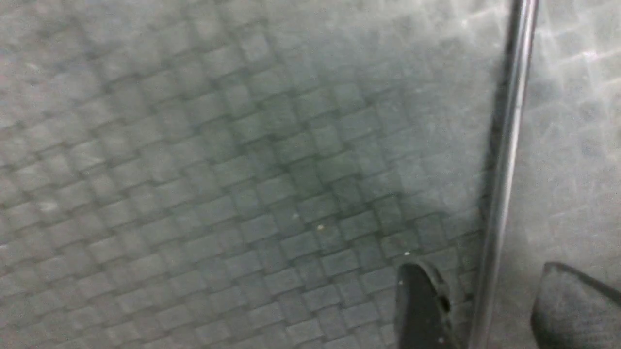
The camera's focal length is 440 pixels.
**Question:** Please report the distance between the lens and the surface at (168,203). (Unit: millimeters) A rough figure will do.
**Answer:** 142

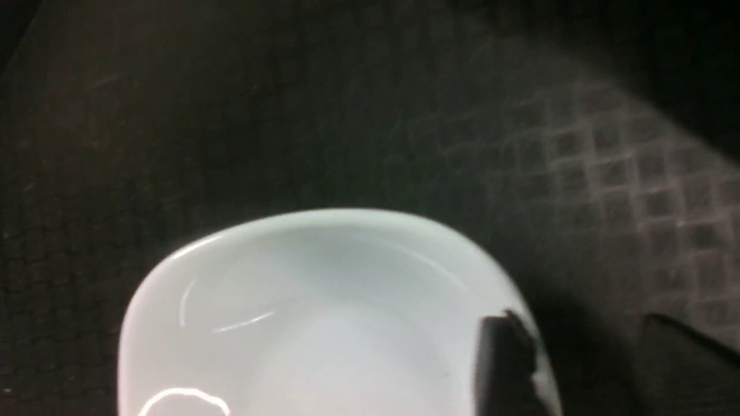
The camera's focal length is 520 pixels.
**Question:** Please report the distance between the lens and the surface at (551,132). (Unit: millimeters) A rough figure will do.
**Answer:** 159

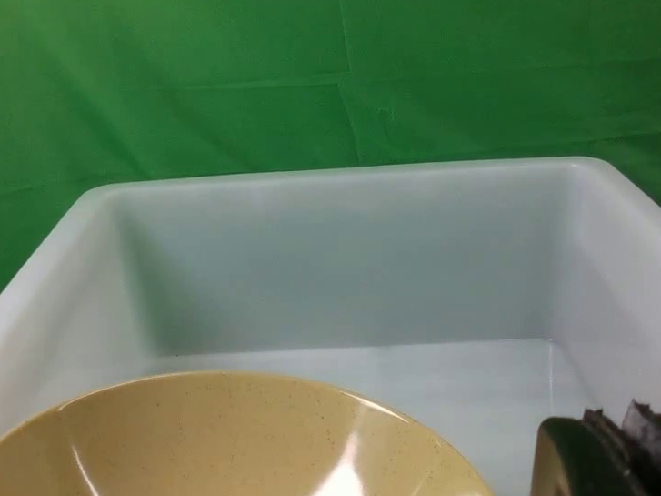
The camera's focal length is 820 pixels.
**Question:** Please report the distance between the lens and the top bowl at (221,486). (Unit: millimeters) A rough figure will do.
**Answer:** 415

